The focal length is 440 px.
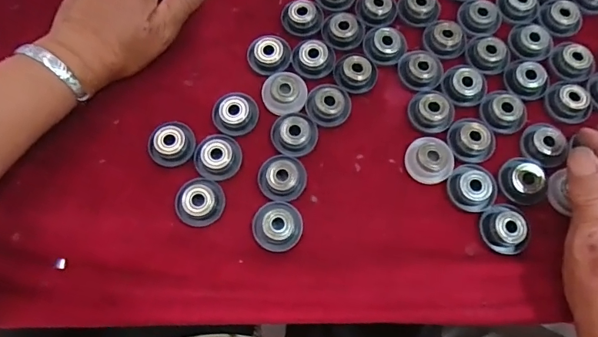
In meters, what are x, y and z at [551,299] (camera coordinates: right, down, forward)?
(0.165, 0.085, 0.289)

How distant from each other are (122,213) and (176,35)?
5.46 inches

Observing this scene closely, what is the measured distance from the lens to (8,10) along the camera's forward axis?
36.0 cm

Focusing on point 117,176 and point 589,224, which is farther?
point 117,176

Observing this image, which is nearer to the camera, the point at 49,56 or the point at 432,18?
the point at 49,56

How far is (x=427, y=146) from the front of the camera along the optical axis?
307mm

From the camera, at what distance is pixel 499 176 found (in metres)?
0.310

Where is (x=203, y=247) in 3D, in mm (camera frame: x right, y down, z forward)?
(-65, 54, 298)

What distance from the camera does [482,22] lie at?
347 millimetres

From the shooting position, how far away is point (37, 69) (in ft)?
0.926

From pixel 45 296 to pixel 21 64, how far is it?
15.3 cm

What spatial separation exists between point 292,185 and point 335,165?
3.6 centimetres

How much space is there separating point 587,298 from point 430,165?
119 mm

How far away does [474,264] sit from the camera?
0.295 m

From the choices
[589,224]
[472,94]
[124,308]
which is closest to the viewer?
[589,224]

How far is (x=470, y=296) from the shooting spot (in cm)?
28.8

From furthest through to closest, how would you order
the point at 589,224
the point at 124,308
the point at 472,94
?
the point at 472,94 → the point at 124,308 → the point at 589,224

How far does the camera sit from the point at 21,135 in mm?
273

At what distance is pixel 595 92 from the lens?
13.11 inches

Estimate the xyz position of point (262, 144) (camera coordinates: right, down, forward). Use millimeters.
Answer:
(-26, -17, 318)

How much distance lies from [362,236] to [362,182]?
0.039 m

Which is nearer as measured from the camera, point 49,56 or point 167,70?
point 49,56

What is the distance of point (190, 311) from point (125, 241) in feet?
0.220
